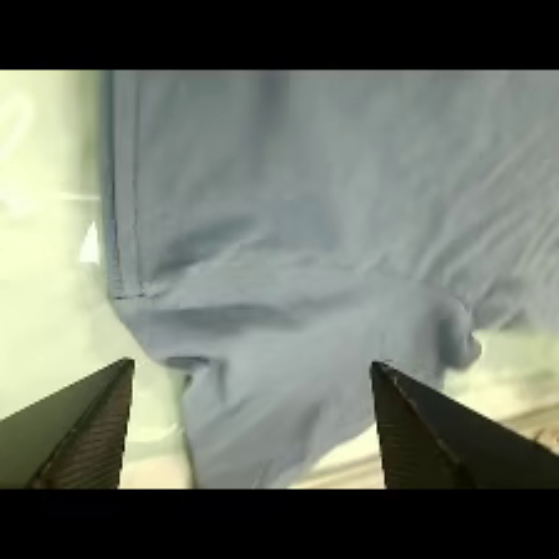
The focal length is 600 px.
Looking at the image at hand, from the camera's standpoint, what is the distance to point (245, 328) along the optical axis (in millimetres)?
252

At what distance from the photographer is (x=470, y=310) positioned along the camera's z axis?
36.2 centimetres

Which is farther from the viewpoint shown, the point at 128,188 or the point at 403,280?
the point at 403,280

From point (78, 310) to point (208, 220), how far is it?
0.06m

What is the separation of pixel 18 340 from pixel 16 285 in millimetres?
24

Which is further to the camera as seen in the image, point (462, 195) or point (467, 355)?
point (467, 355)

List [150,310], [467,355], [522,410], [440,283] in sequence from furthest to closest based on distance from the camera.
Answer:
[522,410] → [467,355] → [440,283] → [150,310]

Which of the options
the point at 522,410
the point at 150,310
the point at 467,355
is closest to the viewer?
the point at 150,310

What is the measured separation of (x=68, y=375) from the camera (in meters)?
0.23

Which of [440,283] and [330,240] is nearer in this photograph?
[330,240]

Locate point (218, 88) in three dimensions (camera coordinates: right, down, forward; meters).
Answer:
(-0.012, -0.058, 0.175)

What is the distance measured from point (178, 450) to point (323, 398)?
0.09m

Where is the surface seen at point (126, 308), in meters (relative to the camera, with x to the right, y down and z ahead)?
(-0.048, 0.007, 0.213)

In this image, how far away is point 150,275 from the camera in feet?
0.68

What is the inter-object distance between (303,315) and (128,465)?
0.11 m

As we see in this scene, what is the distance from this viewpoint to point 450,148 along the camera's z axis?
250mm

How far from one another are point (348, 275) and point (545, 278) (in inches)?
7.45

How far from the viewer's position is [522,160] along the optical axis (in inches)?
11.22

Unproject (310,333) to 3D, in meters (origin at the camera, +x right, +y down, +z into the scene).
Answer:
(0.024, 0.021, 0.282)

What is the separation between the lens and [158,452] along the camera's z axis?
0.29 meters

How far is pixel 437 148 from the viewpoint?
24.6 cm

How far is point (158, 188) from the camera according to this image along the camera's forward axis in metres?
0.19

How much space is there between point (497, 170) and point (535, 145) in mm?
23
